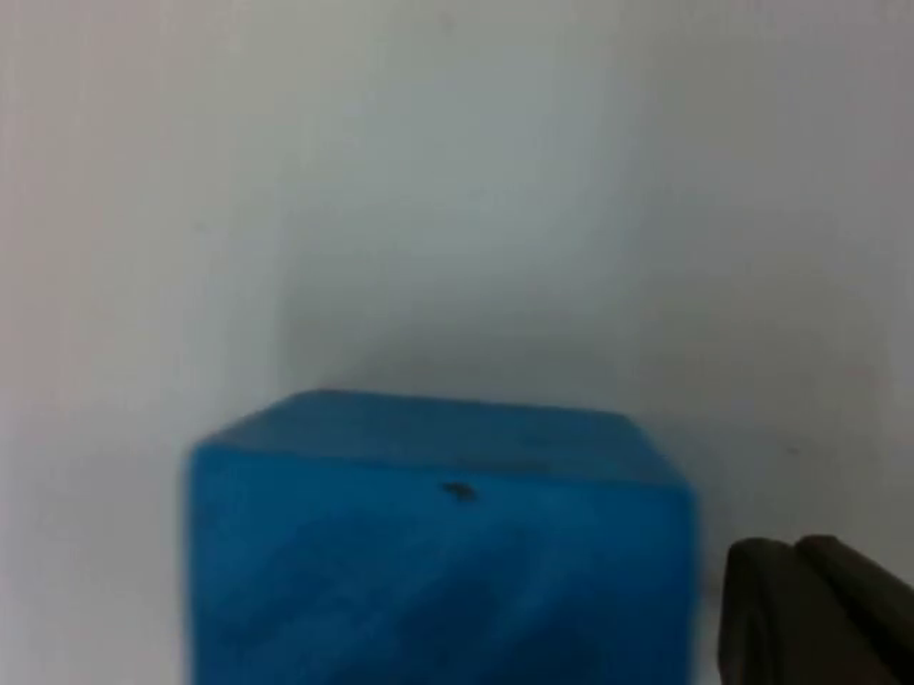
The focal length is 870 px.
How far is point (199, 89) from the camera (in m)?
0.138
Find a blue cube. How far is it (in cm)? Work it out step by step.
Position in the image: (382, 538)
Edges: (187, 538), (694, 538)
Size in pixels = 694 - 187 = 507 px
Real size ≈ 5.2 cm
Distance from the camera = focal length · real size / size in pixels = 870 · 5.2 / 507 = 8.9 cm
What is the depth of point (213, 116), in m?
0.139
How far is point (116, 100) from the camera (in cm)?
13.9
